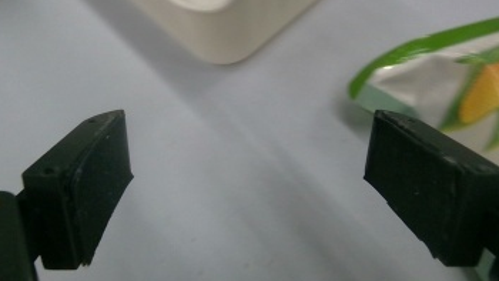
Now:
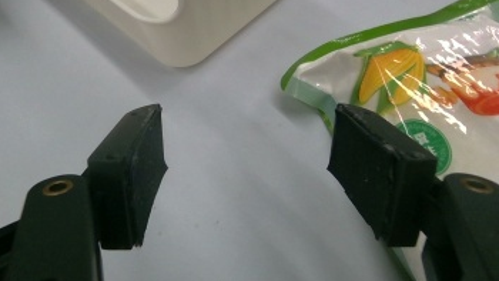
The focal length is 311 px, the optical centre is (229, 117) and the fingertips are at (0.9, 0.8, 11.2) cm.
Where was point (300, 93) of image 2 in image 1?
[374, 104]
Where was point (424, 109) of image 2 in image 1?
out of view
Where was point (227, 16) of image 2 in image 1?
[282, 5]
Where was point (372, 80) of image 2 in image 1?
[484, 96]
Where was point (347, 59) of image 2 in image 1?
[444, 65]
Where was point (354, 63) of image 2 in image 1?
[454, 71]
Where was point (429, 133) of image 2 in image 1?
out of view
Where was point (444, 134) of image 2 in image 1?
out of view
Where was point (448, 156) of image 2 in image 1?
out of view
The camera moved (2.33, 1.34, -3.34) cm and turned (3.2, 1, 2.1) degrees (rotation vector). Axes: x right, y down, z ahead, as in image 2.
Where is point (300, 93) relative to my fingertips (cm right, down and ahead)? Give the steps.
Same point in image 1: (374, 104)
Lens distortion: small
Without the rotation = (374, 104) rotated by (-3.2, -1, -2.1) degrees = (367, 116)
Parallax in x = 367 − 300 = 67 px
Pixels from centre = 367 − 229 = 138 px
Depth = (focal length × move right − pixels from centre × move ahead) / parallax = (311 × 2.33 − 138 × (-3.34)) / 67 = (724.63 − (-460.92)) / 67 = 1185.55 / 67 = 17.7 cm
Right of the camera = (x − centre x) × depth / focal length = (300 − 229) × 17.7 / 311 = 4.0 cm
Down from the camera = (y − centre y) × depth / focal length = (93 − 117) × 17.7 / 311 = -1.4 cm
Offset = (right, down, depth) − fingertips = (4.0, -1.4, 17.7) − (0.9, 0.8, 11.2) = (3.1, -2.2, 6.5) cm
If I closed now, would that point be between the fingertips? no
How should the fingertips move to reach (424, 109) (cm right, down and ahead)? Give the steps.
Same point in image 1: out of view, so can't triangulate
Depth ≈ 14.0 cm
Right of the camera = (x − centre x) × depth / focal length = (424 − 229) × 14.0 / 311 = 8.8 cm
Down from the camera = (y − centre y) × depth / focal length = (109 − 117) × 14.0 / 311 = -0.4 cm
Offset = (right, down, depth) − fingertips = (8.8, -0.4, 14.0) − (0.9, 0.8, 11.2) = (7.9, -1.2, 2.8) cm
If I closed now, would that point be between the fingertips? no
